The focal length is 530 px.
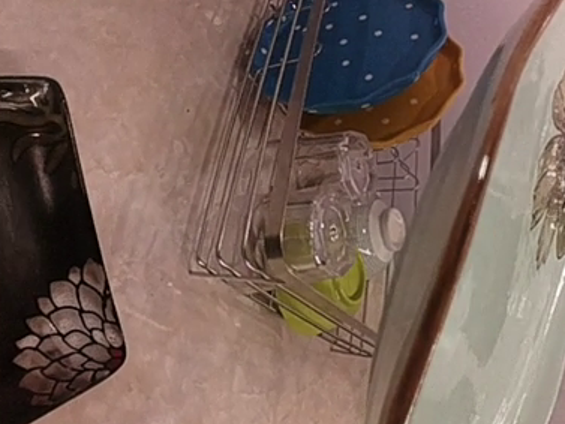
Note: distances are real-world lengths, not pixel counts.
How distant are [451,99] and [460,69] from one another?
1.52 inches

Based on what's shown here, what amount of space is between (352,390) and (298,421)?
0.403 ft

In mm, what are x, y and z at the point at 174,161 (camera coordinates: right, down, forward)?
(-90, -42, 434)

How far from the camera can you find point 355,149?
44.9cm

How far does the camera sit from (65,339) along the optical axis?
0.307m

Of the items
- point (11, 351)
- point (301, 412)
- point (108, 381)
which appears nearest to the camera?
point (11, 351)

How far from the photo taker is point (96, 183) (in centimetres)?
36.4

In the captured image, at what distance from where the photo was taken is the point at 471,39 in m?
0.742

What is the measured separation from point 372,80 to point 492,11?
0.399 meters

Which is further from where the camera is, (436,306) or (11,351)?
(11,351)

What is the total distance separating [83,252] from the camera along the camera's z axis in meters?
0.324

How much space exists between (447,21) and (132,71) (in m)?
0.540

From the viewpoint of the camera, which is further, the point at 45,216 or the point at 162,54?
the point at 162,54

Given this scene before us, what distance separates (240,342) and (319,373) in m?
0.138

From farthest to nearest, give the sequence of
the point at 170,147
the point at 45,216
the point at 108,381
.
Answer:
the point at 170,147, the point at 108,381, the point at 45,216

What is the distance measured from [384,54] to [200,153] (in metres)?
0.187

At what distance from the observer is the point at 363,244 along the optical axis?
54.7 centimetres

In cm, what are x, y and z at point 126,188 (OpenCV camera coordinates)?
(-11.7, -1.8, 38.7)

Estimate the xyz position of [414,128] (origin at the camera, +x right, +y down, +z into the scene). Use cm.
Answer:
(12.2, -8.0, 48.2)

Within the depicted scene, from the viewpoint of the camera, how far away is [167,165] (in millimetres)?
426

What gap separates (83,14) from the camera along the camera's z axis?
1.206 feet

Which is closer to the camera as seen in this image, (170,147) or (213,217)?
(170,147)

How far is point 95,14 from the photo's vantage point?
0.378m
